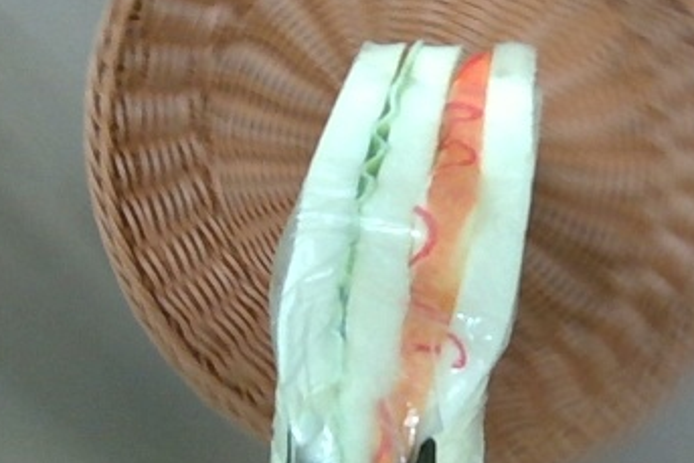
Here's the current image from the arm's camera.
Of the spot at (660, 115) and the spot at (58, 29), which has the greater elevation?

The spot at (660, 115)

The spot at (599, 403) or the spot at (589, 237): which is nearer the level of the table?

The spot at (589, 237)

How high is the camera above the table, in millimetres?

372 millimeters

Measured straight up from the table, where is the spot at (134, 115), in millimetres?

42 millimeters

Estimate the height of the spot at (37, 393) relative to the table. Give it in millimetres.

0 millimeters

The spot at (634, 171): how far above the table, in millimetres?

17 millimeters

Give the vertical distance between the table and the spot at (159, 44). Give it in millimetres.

38 millimeters

